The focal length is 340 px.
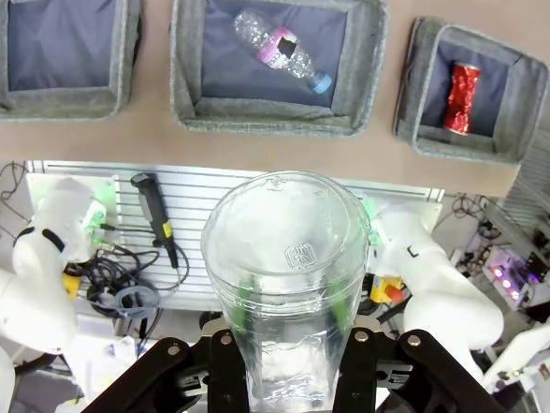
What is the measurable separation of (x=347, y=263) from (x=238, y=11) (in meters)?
0.468

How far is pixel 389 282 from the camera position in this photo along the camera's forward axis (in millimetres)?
893

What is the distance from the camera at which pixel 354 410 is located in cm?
7.6

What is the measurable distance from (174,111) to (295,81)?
0.195m

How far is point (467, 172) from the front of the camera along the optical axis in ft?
2.102

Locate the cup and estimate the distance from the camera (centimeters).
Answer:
(284, 262), 8.8 centimeters

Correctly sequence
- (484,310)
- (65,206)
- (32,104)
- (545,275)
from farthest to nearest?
(545,275) > (65,206) > (484,310) > (32,104)

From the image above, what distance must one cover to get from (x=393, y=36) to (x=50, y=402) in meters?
3.240

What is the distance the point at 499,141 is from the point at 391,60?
1.002 feet

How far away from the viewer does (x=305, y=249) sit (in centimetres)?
9.0

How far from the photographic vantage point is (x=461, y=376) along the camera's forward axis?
82 mm

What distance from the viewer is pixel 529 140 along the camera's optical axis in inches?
20.64

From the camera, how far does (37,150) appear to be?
508 mm

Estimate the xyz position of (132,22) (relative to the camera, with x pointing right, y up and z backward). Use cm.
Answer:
(-19.5, 25.3, -39.1)

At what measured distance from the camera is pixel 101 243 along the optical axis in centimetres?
72.2

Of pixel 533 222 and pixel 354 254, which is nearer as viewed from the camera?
pixel 354 254

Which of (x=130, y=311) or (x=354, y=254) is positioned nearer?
(x=354, y=254)

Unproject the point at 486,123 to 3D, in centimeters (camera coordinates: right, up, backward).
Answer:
(42.7, 16.8, -57.7)
